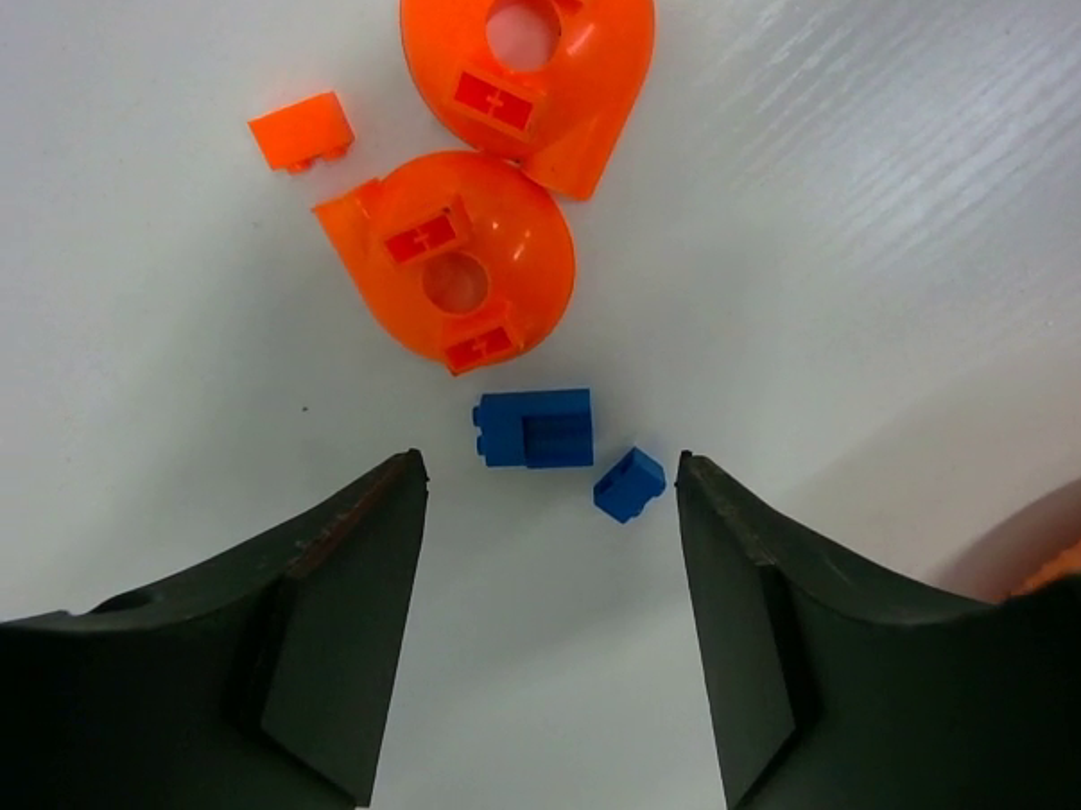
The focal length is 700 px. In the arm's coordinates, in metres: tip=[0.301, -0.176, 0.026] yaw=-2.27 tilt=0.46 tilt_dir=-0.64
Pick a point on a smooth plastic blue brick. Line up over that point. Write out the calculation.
Smooth plastic blue brick: pixel (635, 479)
Where the gripper would land: (553, 432)
Offset right in the picture ~ 0.020 m
Offset up in the picture ~ -0.012 m
Picture right, in the arm's axes = (cos(yaw), sin(yaw)) = (cos(-2.27), sin(-2.27)) = (-0.644, -0.765)
Picture up, in the arm's axes = (-sin(yaw), cos(yaw)) = (0.765, -0.644)
Move = offset right * picture right + offset up * picture up = 0.020 * (-0.644, -0.765) + (-0.012) * (0.765, -0.644) = (-0.022, -0.008) m
Goal = tip + move = (0.301, -0.176) + (-0.022, -0.008) = (0.279, -0.184) m
Length of the move = sqrt((-0.022)**2 + (-0.008)**2) = 0.023 m
Lined up to begin with (within 0.02 m)? 0.023 >= 0.02, so no
